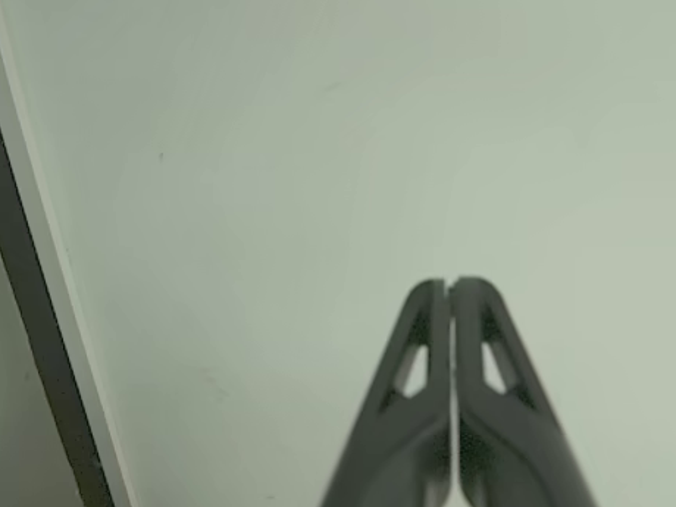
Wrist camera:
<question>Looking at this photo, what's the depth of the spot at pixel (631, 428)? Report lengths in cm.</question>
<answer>79.9</answer>
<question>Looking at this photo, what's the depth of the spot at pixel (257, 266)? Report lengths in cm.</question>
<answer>77.6</answer>
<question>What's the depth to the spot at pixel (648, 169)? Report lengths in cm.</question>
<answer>65.3</answer>
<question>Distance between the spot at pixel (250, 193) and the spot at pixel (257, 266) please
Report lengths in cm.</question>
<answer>8.5</answer>
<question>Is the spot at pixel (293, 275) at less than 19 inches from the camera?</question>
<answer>no</answer>
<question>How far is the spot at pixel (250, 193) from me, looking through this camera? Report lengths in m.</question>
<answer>0.735</answer>
